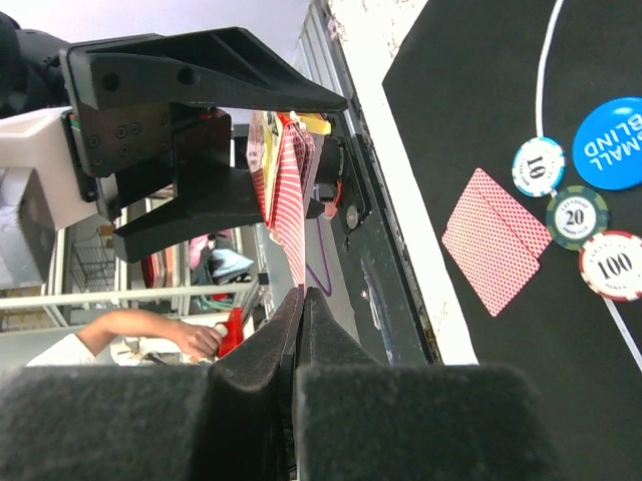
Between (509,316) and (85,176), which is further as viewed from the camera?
(509,316)

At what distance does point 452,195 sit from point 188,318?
86.85 inches

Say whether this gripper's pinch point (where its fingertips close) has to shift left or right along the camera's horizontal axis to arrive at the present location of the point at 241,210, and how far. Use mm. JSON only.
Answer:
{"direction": "left", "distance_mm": 44}

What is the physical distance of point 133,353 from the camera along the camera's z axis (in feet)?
3.38

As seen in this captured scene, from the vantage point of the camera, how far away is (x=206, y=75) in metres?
0.18

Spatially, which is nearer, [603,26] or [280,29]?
[603,26]

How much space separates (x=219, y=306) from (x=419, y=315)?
1993 millimetres

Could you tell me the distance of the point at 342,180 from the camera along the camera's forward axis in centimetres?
53.6

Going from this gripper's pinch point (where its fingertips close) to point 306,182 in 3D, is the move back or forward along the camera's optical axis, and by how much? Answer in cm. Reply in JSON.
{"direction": "forward", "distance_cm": 3.4}

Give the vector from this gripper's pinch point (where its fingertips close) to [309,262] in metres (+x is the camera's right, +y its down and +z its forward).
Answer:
(-0.020, 0.013, 0.529)

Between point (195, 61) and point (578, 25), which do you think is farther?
point (578, 25)

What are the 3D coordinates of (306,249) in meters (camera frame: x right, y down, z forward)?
(-0.031, 0.010, 0.691)

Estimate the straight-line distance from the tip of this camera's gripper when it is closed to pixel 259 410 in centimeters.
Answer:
10.3

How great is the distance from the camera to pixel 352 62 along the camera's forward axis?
1.690 ft

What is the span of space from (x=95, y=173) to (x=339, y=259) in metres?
0.41

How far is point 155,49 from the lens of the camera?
181 mm

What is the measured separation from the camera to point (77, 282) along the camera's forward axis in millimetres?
2063

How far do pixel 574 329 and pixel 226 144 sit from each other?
25.7cm

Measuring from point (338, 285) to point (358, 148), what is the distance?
7.71 inches

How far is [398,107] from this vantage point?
422 mm

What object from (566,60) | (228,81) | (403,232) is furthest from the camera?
(403,232)

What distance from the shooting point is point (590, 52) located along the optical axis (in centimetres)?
23.3

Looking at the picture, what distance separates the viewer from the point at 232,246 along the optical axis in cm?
223.1

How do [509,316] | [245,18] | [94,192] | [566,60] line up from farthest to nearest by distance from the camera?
[245,18] → [509,316] → [566,60] → [94,192]

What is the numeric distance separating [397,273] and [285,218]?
0.26 metres

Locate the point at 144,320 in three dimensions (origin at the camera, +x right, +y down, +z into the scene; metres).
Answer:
(-0.462, 0.198, 1.007)

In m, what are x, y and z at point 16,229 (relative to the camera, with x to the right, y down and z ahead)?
(-0.122, -0.005, 0.153)
